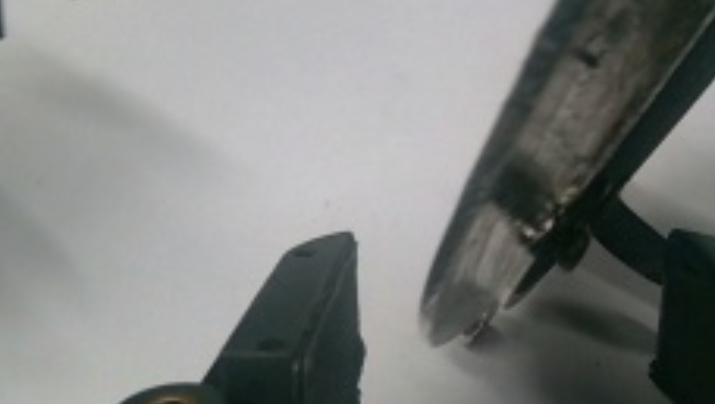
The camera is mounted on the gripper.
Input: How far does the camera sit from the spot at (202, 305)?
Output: around 18.4 centimetres
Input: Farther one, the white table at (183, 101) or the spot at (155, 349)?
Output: the white table at (183, 101)
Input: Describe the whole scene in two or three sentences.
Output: A long, worn metallic object with dark edges slants in from the upper right over a plain white or light grey surface. A dark gripper finger points up from the bottom of the view, and another dark gripper part is at the right edge. Soft shadows fall across the surface, and the picture is a little blurry.
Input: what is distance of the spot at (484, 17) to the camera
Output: around 25.2 centimetres
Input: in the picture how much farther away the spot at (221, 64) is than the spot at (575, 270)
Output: around 9.8 centimetres
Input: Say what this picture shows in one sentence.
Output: The picture shows dark gripper fingers near a long, scuffed metallic object above a pale surface.
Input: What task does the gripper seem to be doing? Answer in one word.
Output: Grasping
